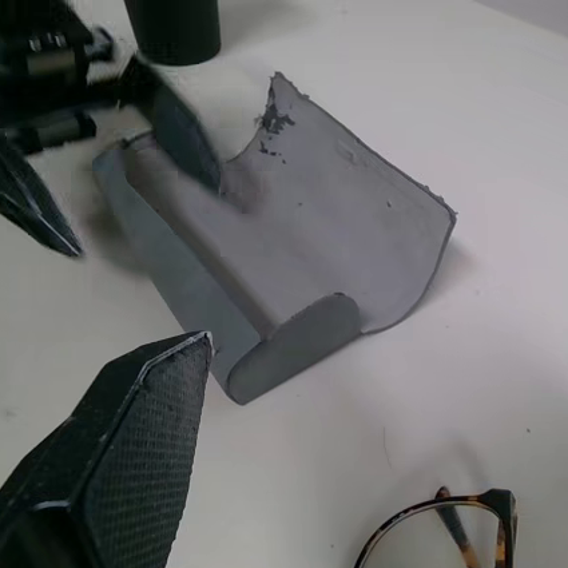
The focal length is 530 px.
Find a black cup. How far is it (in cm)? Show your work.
Position in the image: (178, 32)
Edge pixels: (134, 32), (219, 32)
Size in the image = 219 − 134 = 85 px
True size ≈ 5.8 cm
Depth = focal length × true size / size in the image = 530 × 5.8 / 85 = 36.2 cm
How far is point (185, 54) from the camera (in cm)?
36.5
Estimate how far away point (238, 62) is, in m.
0.38
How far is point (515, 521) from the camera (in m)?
0.16
